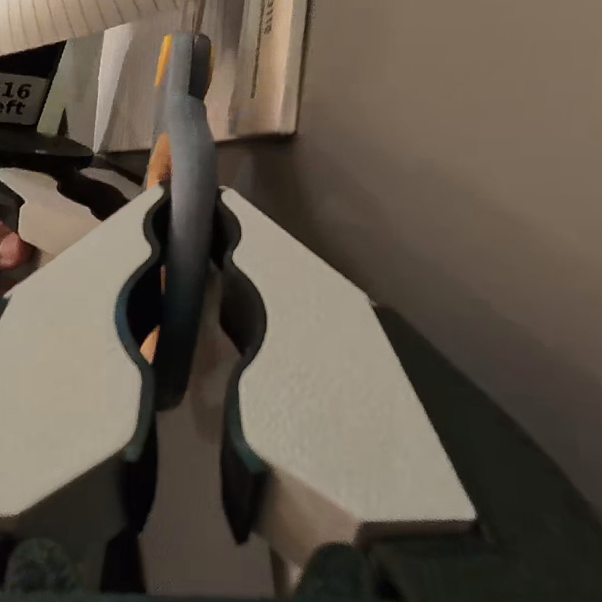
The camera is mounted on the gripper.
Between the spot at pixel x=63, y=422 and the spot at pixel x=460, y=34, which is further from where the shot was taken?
The spot at pixel x=460, y=34
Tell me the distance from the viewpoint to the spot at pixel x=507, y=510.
2.9 inches
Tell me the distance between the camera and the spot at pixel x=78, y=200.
9.9 inches
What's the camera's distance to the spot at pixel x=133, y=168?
11.4 inches
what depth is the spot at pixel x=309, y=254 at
4.2 inches
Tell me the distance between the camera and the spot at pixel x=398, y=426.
3.1 inches
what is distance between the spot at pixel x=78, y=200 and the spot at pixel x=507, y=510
9.1 inches
